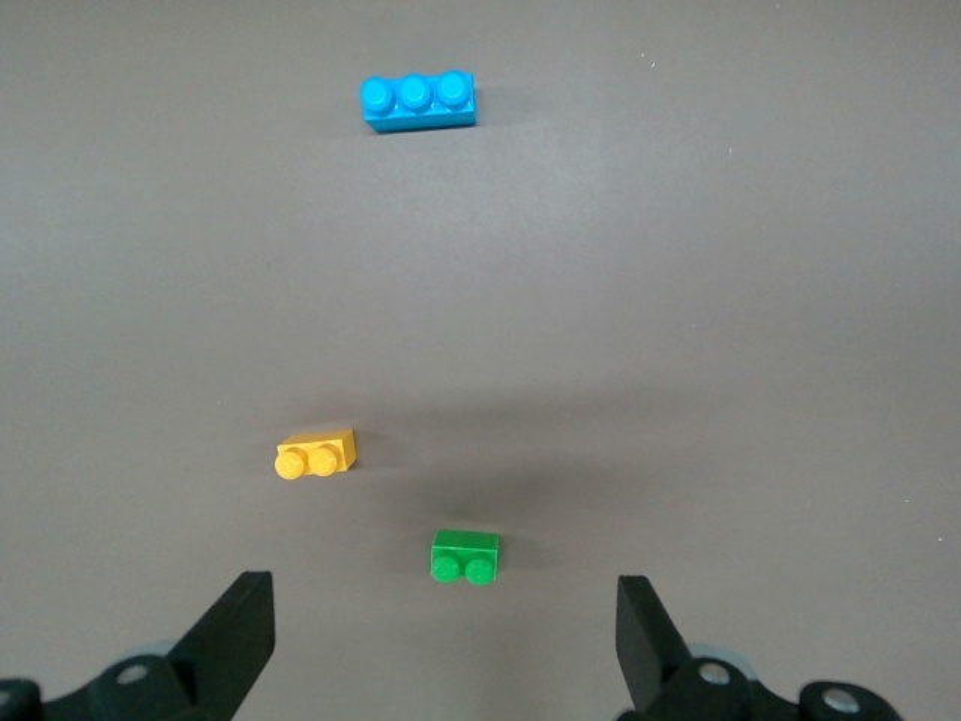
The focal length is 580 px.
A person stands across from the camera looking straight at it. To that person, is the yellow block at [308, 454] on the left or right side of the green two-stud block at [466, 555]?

right

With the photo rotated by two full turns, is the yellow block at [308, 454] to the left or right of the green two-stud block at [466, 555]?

left

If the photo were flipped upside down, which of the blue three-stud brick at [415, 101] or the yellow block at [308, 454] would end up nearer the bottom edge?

the blue three-stud brick

